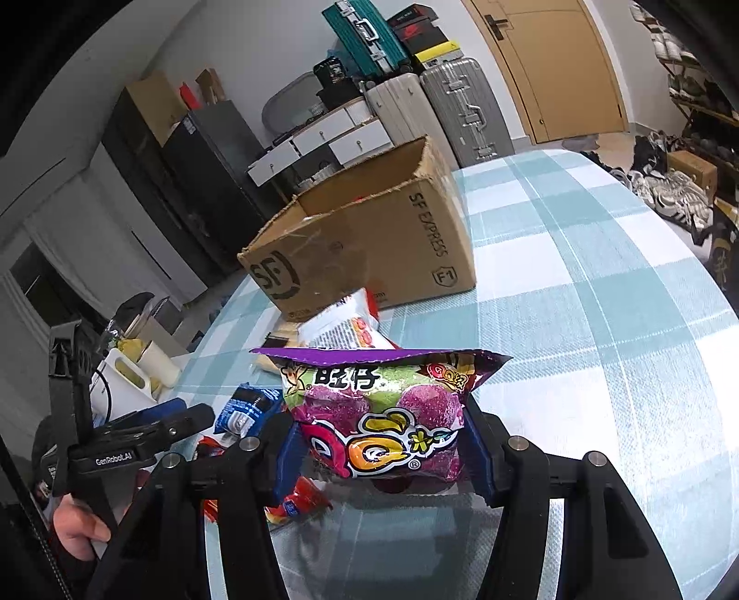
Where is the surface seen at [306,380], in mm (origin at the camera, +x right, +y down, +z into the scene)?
(-29, 23, 103)

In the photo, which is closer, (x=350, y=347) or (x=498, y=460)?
(x=498, y=460)

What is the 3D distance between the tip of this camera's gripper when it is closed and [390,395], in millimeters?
33

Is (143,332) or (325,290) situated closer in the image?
(325,290)

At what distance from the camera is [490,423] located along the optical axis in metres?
0.085

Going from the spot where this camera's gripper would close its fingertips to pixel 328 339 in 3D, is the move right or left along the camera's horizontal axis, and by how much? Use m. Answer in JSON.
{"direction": "left", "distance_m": 0.042}

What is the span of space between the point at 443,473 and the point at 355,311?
0.469 ft

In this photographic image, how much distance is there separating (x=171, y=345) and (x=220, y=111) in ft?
6.670

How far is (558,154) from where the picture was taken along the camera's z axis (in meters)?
0.362

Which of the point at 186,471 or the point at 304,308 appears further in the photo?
the point at 304,308

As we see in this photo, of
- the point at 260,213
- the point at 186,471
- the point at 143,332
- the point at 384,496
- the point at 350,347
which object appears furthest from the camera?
the point at 260,213

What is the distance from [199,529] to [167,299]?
7.369 feet

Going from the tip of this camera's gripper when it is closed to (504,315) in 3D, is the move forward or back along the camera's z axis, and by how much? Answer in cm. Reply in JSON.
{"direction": "forward", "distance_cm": 7.7}

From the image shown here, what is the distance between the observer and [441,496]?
136mm

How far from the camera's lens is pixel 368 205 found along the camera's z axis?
19.9 cm

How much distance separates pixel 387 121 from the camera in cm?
150.3

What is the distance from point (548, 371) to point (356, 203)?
7.05 inches

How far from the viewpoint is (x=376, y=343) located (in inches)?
7.89

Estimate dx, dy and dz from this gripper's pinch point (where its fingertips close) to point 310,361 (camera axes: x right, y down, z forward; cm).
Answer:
(-2.9, -2.1, -2.4)

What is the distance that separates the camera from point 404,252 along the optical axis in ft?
0.738

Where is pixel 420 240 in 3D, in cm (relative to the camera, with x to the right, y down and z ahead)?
(2.9, -6.2, 21.3)

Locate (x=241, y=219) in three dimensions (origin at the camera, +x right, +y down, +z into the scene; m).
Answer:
(-1.259, -0.901, 2.195)

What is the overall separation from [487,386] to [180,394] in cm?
49.3

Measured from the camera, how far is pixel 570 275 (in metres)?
0.197

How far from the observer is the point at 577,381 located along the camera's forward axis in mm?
141

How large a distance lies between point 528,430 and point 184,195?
311.0 cm

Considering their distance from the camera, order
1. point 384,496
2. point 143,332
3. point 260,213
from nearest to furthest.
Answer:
point 384,496
point 143,332
point 260,213
